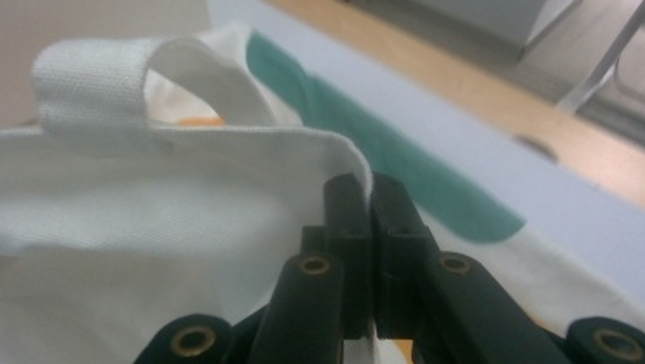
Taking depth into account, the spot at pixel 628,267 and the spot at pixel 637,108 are 152.5 cm apart.
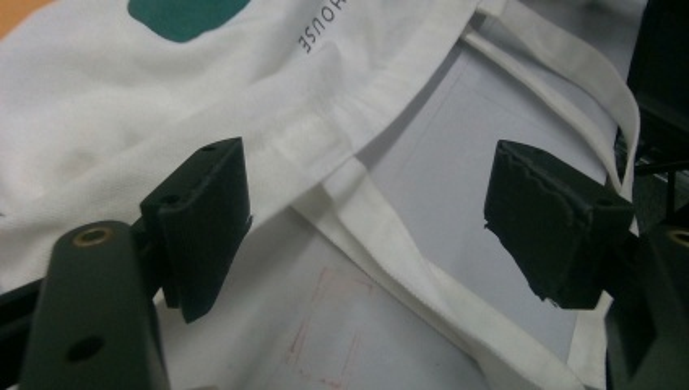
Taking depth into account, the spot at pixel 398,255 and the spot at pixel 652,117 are 76.9 cm apart.
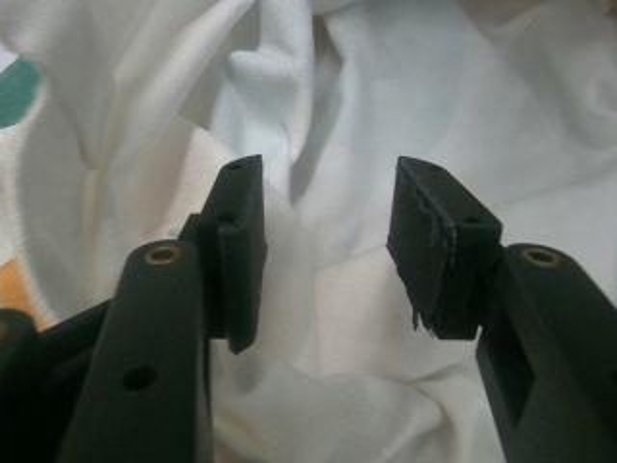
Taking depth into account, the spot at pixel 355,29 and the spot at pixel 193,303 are 16.5 cm apart.
